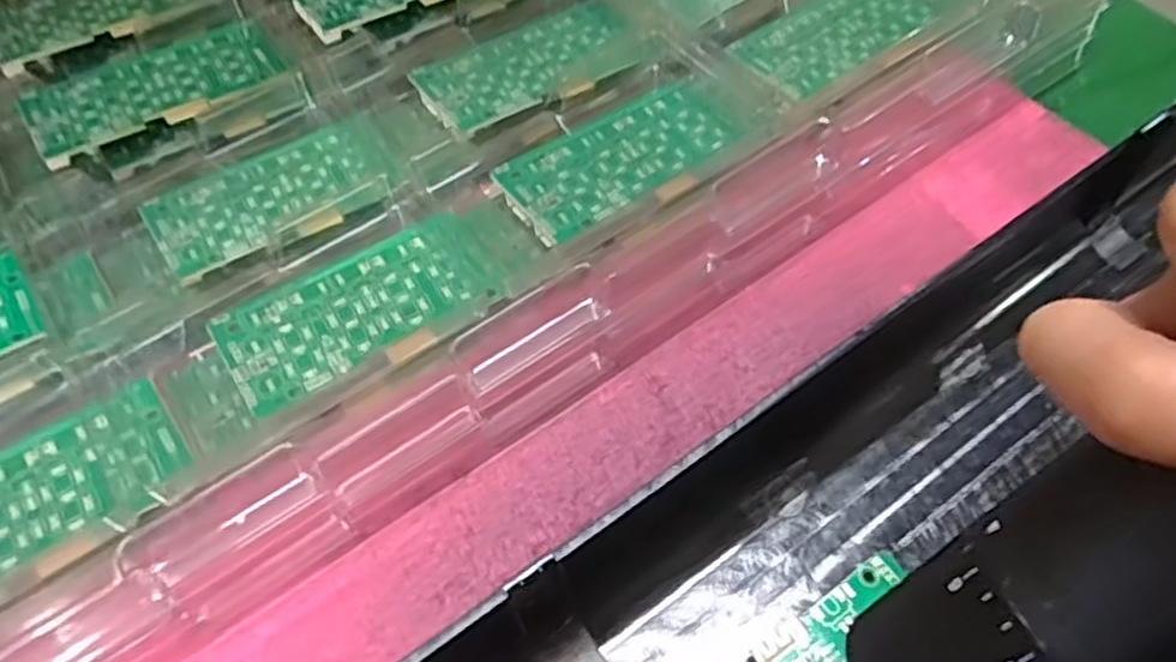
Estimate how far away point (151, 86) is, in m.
0.332
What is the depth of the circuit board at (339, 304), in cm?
28.7
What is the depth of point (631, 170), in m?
0.313
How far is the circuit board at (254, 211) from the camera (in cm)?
32.0
